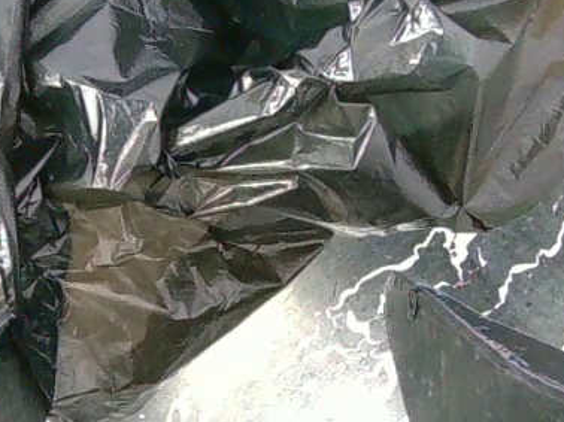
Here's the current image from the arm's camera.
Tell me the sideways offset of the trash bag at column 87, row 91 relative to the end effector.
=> 2.6 cm to the left
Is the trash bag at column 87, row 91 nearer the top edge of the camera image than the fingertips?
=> yes
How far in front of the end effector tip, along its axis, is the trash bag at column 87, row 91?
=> 0.8 cm
